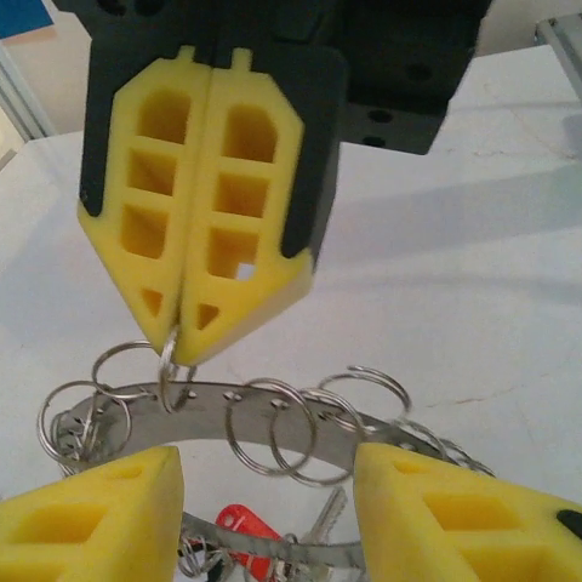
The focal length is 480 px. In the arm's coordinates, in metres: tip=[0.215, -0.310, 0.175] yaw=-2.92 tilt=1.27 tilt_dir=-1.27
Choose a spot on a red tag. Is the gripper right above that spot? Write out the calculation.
Red tag: pixel (235, 518)
Going straight down, the gripper lands: below the image
Gap right in the image ≈ -0.061 m
Gap up in the image ≈ 0.054 m
Image right, in the arm's axes = (cos(yaw), sin(yaw)) = (cos(-2.92), sin(-2.92)) = (-0.976, -0.220)
Image up, in the arm's axes = (-sin(yaw), cos(yaw)) = (0.220, -0.976)
Move = gap right × image right + gap up × image up = -0.061 × (-0.976, -0.220) + 0.054 × (0.220, -0.976) = (0.071, -0.039) m
Goal = tip + move = (0.215, -0.310) + (0.071, -0.039) = (0.286, -0.349) m
Distance to move = √(0.071² + (-0.039)²) = 0.081 m
Lined up (within 0.02 m)? 0.081 ≥ 0.02, so no
